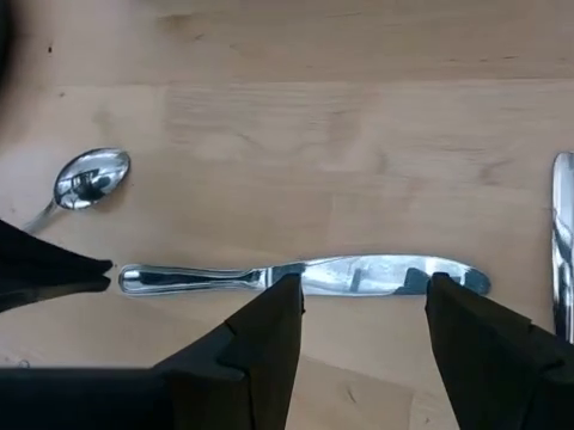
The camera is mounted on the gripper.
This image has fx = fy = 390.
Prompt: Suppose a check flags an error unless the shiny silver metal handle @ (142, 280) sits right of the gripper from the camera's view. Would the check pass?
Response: no

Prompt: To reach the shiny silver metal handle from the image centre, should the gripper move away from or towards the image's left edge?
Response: towards

